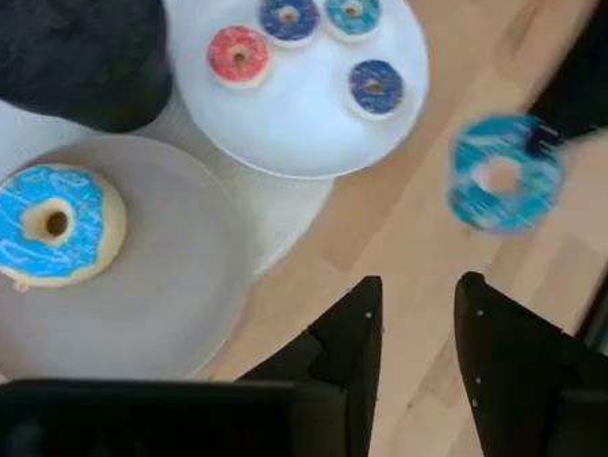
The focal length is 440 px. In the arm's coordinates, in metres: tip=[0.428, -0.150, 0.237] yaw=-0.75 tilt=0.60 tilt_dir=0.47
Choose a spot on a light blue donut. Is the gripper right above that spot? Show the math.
Light blue donut: at (41, 183)
Spot straight below the gripper: (308, 308)
Gap right in the image ≈ -0.182 m
Gap up in the image ≈ 0.079 m
Image right, in the arm's axes = (cos(yaw), sin(yaw)) = (cos(-0.75), sin(-0.75)) = (0.732, -0.682)
Image up, in the arm's axes = (-sin(yaw), cos(yaw)) = (0.682, 0.732)
Move = gap right × image right + gap up × image up = -0.182 × (0.732, -0.682) + 0.079 × (0.682, 0.732) = (-0.079, 0.182) m
Target = tip + move = (0.428, -0.150) + (-0.079, 0.182) = (0.349, 0.032) m
Distance to move = √((-0.079)² + 0.182²) = 0.198 m
Lined up (within 0.02 m)? 0.198 ≥ 0.02, so no
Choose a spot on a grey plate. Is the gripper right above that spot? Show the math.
Grey plate: at (134, 324)
Spot straight below the gripper: (308, 308)
Gap right in the image ≈ -0.124 m
Gap up in the image ≈ -0.011 m
Image right, in the arm's axes = (cos(yaw), sin(yaw)) = (cos(-0.75), sin(-0.75)) = (0.732, -0.682)
Image up, in the arm's axes = (-sin(yaw), cos(yaw)) = (0.682, 0.732)
Move = gap right × image right + gap up × image up = -0.124 × (0.732, -0.682) + (-0.011) × (0.682, 0.732) = (-0.098, 0.077) m
Target = tip + move = (0.428, -0.150) + (-0.098, 0.077) = (0.330, -0.073) m
Distance to move = √((-0.098)² + 0.077²) = 0.125 m
Lined up (within 0.02 m)? 0.125 ≥ 0.02, so no
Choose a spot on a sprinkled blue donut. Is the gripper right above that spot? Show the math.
Sprinkled blue donut: at (501, 213)
Spot straight below the gripper: (308, 308)
Gap right in the image ≈ 0.054 m
Gap up in the image ≈ 0.034 m
Image right, in the arm's axes = (cos(yaw), sin(yaw)) = (cos(-0.75), sin(-0.75)) = (0.732, -0.682)
Image up, in the arm's axes = (-sin(yaw), cos(yaw)) = (0.682, 0.732)
Move = gap right × image right + gap up × image up = 0.054 × (0.732, -0.682) + 0.034 × (0.682, 0.732) = (0.063, -0.012) m
Target = tip + move = (0.428, -0.150) + (0.063, -0.012) = (0.491, -0.162) m
Distance to move = √(0.063² + (-0.012)²) = 0.064 m
Lined up (within 0.02 m)? 0.064 ≥ 0.02, so no
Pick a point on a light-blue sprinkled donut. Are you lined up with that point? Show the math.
Light-blue sprinkled donut: at (53, 228)
Spot straight below the gripper: (308, 308)
Gap right in the image ≈ -0.176 m
Gap up in the image ≈ 0.053 m
Image right, in the arm's axes = (cos(yaw), sin(yaw)) = (cos(-0.75), sin(-0.75)) = (0.732, -0.682)
Image up, in the arm's axes = (-sin(yaw), cos(yaw)) = (0.682, 0.732)
Move = gap right × image right + gap up × image up = -0.176 × (0.732, -0.682) + 0.053 × (0.682, 0.732) = (-0.093, 0.159) m
Target = tip + move = (0.428, -0.150) + (-0.093, 0.159) = (0.335, 0.009) m
Distance to move = √((-0.093)² + 0.159²) = 0.184 m
Lined up (within 0.02 m)? 0.184 ≥ 0.02, so no
